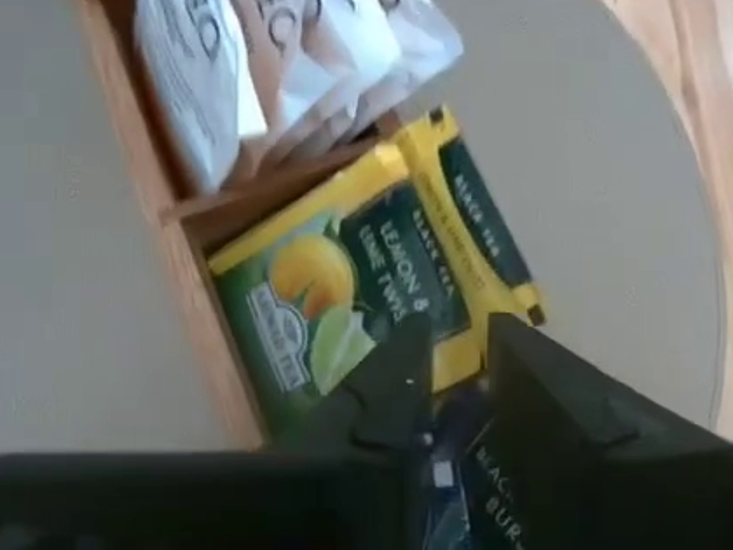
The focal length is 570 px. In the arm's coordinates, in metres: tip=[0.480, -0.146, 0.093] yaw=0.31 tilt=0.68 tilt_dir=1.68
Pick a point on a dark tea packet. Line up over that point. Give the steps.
Dark tea packet: pixel (458, 467)
Going straight down, the gripper lands at: (398, 373)
Error right in the image ≈ 0.005 m
Error up in the image ≈ -0.026 m
Image right, in the arm's axes = (cos(yaw), sin(yaw)) = (cos(0.31), sin(0.31)) = (0.952, 0.305)
Image up, in the arm's axes = (-sin(yaw), cos(yaw)) = (-0.305, 0.952)
Move = error right · image right + error up · image up = 0.005 · (0.952, 0.305) + (-0.026) · (-0.305, 0.952) = (0.013, -0.023) m
Target = tip + move = (0.480, -0.146) + (0.013, -0.023) = (0.493, -0.169) m
Length of the move = √(0.013² + (-0.023)²) = 0.026 m
Already lined up (within 0.02 m)? 0.026 ≥ 0.02, so no
